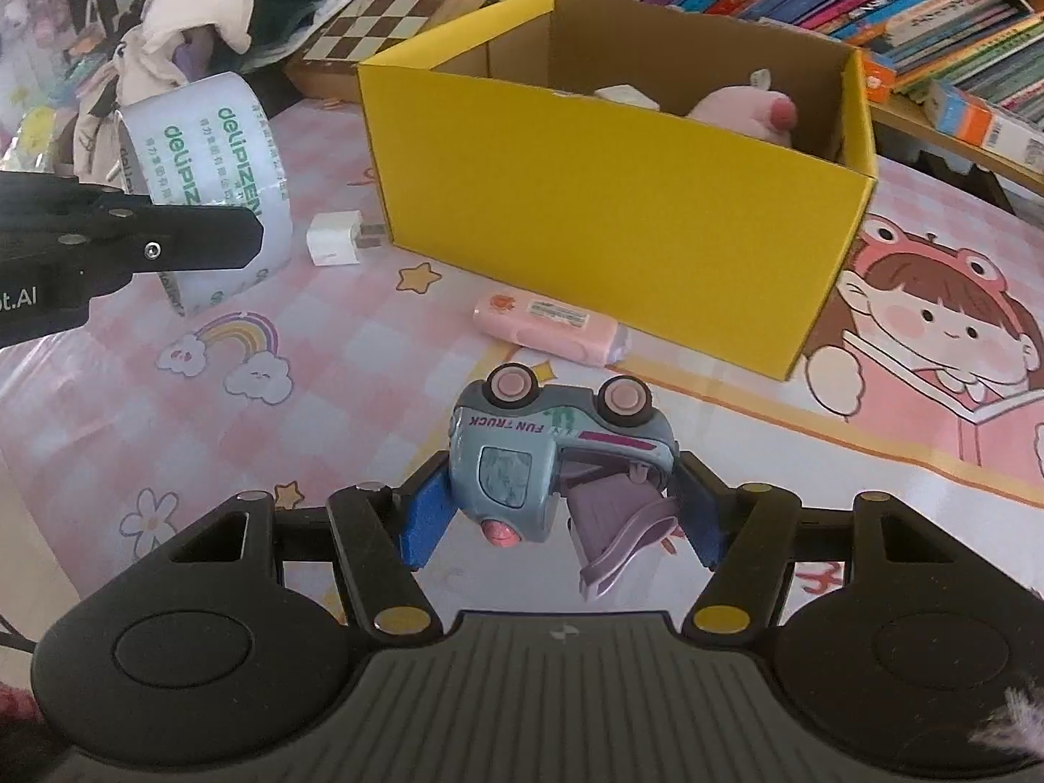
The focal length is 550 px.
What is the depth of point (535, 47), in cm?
37.1
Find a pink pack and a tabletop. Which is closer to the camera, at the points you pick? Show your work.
Pink pack: at (547, 323), depth ≈ 25.1 cm
Tabletop: at (942, 504), depth ≈ 20.0 cm
Depths: 20.0 < 25.1
Answer: tabletop
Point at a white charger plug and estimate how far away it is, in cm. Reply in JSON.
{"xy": [333, 238], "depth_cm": 28.8}
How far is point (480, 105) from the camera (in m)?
0.216
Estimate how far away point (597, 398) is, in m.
0.124
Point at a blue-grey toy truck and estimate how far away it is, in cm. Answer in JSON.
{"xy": [549, 453], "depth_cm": 11.8}
